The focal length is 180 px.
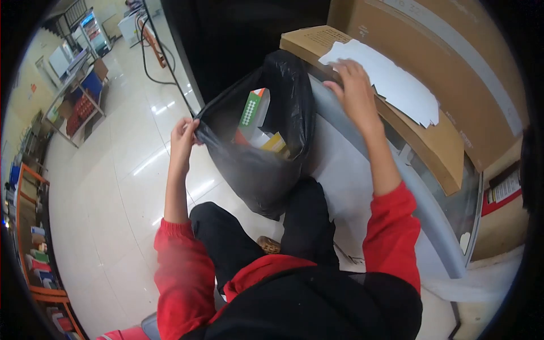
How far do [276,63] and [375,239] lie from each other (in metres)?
0.503

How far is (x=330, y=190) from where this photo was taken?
61.8 cm

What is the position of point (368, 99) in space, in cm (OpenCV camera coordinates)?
(17.1, -11.8, 24.6)

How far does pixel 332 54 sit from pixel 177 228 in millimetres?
539

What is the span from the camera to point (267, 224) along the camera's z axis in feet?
3.505

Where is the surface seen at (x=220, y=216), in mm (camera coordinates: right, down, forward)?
(-178, 179, 622)

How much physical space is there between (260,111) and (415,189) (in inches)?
20.35

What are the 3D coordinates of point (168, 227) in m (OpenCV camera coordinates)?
(-0.192, 0.114, 0.285)

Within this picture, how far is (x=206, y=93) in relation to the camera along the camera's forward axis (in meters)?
0.624

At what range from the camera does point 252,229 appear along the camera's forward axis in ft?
3.300

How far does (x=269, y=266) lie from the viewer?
1.394ft

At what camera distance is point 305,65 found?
40.5 centimetres

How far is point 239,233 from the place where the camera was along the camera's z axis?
0.599 m

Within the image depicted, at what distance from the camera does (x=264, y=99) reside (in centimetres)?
55.1

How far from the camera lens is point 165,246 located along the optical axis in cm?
26.9
